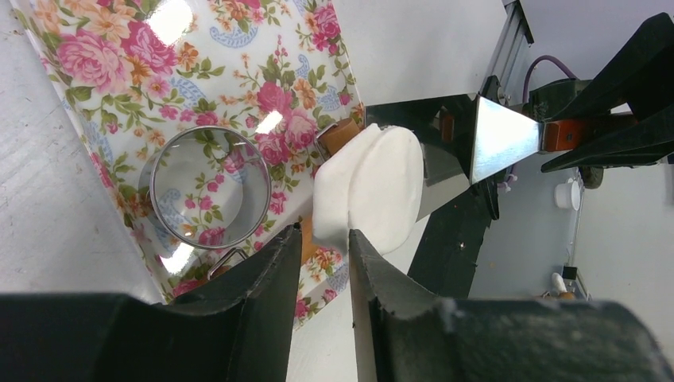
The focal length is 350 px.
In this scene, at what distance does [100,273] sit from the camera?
18.6 centimetres

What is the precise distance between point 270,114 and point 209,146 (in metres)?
0.055

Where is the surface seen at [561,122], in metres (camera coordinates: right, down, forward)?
(0.175, -0.056, 0.263)

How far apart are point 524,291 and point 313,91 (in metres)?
0.539

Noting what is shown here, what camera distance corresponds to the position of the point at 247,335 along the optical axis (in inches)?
2.60

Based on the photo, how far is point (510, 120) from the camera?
0.826 ft

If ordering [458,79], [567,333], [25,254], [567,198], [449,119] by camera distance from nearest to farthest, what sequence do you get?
[567,333] < [25,254] < [449,119] < [458,79] < [567,198]

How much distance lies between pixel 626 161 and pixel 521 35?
48.9 cm

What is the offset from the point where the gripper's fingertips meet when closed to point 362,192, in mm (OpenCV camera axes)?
(17, -18, 3)

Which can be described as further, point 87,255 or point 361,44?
point 361,44

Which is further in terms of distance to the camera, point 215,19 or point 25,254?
point 215,19

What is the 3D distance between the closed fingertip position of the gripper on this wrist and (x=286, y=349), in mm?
50

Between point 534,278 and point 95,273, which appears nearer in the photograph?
point 95,273

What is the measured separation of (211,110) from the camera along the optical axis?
230 millimetres

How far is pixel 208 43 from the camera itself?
231mm

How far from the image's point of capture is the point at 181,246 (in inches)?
8.41

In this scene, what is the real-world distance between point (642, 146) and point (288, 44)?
26.7 cm

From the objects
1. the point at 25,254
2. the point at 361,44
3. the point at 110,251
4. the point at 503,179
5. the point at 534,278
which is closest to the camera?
the point at 25,254

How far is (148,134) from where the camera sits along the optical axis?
204 millimetres

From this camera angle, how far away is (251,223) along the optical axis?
0.239 meters

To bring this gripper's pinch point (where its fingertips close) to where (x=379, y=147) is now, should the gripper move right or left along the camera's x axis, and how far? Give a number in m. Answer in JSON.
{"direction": "right", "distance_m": 0.025}

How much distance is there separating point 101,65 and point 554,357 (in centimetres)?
23.4

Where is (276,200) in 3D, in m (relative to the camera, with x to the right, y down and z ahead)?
(-0.044, 0.004, 0.262)

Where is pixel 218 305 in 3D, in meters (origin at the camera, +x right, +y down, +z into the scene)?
(-0.023, 0.022, 0.067)

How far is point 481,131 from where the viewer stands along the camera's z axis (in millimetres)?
243

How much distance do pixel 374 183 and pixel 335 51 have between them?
0.190 meters

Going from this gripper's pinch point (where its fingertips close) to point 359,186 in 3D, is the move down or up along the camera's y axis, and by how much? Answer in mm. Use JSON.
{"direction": "up", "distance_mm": 21}
